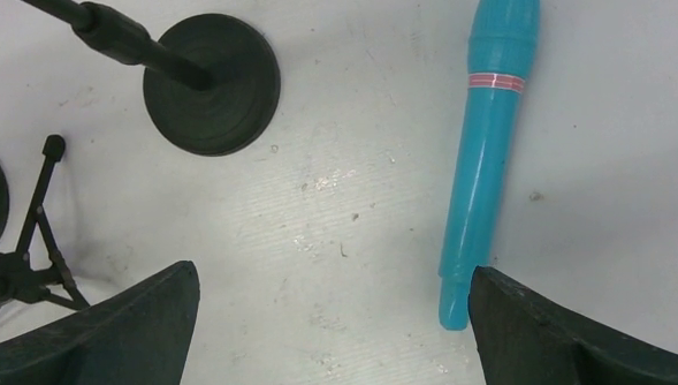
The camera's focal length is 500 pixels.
estimated depth of the surface at [97, 22] (cm): 25.3
d(the surface at [526, 146], the surface at [368, 352]) (cm): 19.1
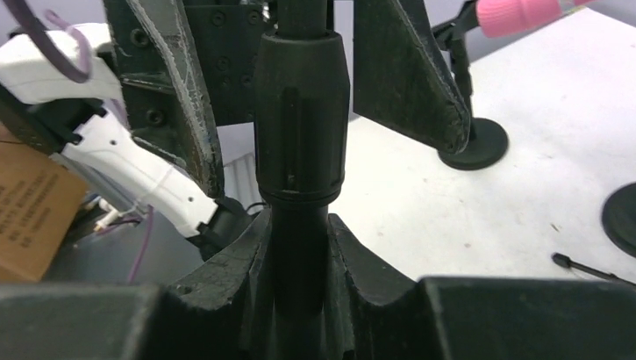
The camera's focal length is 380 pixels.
estimated depth of the surface at [210, 75] (cm): 15.9
d(the surface at [482, 43], the surface at [382, 203]) (cm): 44.3
